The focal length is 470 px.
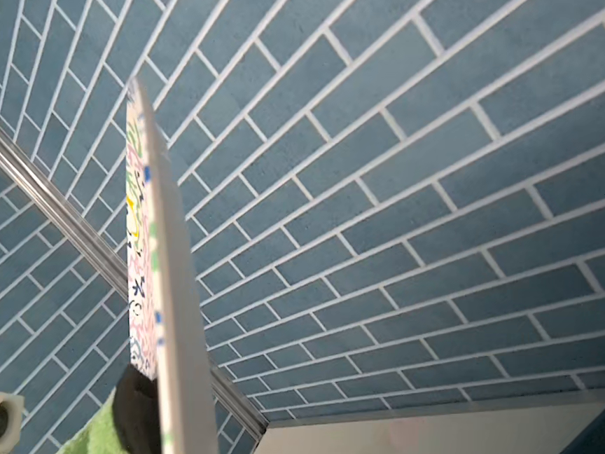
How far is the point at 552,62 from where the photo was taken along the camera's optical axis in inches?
15.82

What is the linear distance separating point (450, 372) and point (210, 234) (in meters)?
0.350

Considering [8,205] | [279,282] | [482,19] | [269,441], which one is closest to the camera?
[482,19]

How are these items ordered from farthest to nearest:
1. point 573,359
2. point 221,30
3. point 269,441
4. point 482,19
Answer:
point 269,441 > point 573,359 > point 221,30 > point 482,19

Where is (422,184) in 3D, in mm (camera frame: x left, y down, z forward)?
(-107, -33, 494)

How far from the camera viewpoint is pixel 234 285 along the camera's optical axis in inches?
27.76

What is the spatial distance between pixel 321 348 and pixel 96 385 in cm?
38.6

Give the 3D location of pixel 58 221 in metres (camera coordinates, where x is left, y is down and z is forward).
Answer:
(0.431, -0.010, 0.773)

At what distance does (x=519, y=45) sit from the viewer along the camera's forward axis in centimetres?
40.3

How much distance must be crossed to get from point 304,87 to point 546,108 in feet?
0.637

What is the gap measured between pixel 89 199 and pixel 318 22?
48.7 centimetres

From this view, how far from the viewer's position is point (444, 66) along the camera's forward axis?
428 millimetres

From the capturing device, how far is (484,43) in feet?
1.344

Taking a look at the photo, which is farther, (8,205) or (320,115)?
(8,205)

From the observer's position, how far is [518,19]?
15.54 inches

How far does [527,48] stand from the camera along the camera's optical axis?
0.402m

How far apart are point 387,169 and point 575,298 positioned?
0.203 metres

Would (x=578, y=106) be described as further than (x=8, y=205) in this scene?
No

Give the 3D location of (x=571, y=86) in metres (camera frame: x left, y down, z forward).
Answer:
(-0.184, -0.089, 0.406)

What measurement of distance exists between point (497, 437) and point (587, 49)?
365 millimetres

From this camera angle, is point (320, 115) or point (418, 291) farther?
point (418, 291)

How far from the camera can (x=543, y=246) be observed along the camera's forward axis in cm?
48.1

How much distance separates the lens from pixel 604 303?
488mm
